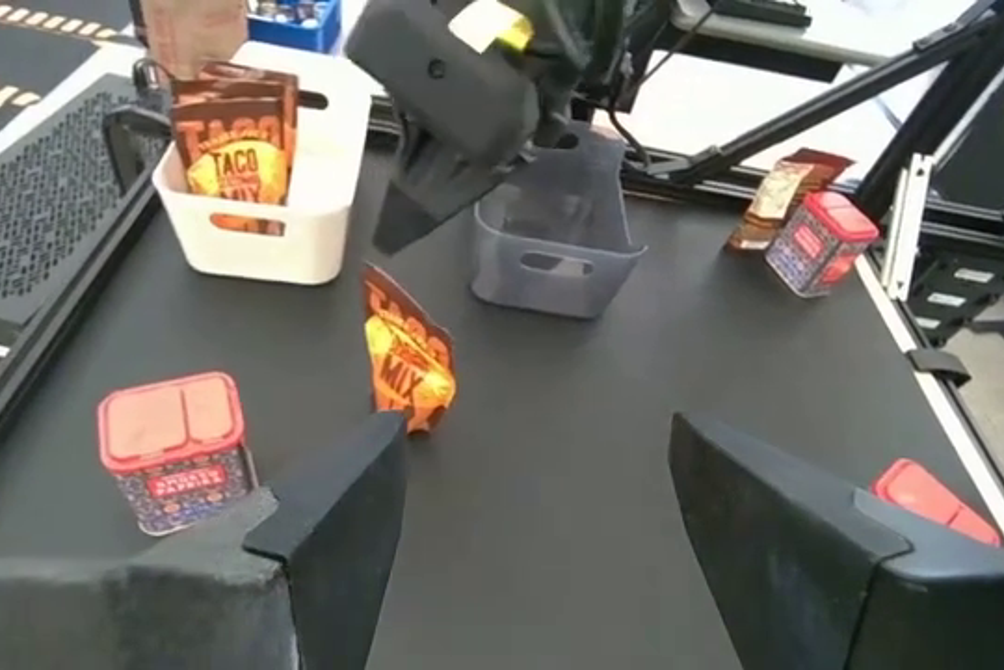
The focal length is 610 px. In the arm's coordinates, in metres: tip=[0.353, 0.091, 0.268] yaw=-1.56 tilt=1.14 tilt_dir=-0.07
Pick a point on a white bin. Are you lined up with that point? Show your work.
White bin: pixel (251, 213)
Spot straight below the gripper: below the picture
Error right in the picture ≈ -0.153 m
Error up in the picture ≈ 0.304 m
Picture right, in the arm's axes = (cos(yaw), sin(yaw)) = (cos(-1.56), sin(-1.56)) = (0.011, -1.000)
Picture up, in the arm's axes = (-sin(yaw), cos(yaw)) = (1.000, 0.011)
Move = error right · picture right + error up · picture up = -0.153 · (0.011, -1.000) + 0.304 · (1.000, 0.011) = (0.302, 0.156) m
Goal = tip + move = (0.353, 0.091) + (0.302, 0.156) = (0.655, 0.247) m
Length of the move = √(0.302² + 0.156²) = 0.340 m
Lined up (within 0.02 m)? 0.340 ≥ 0.02, so no
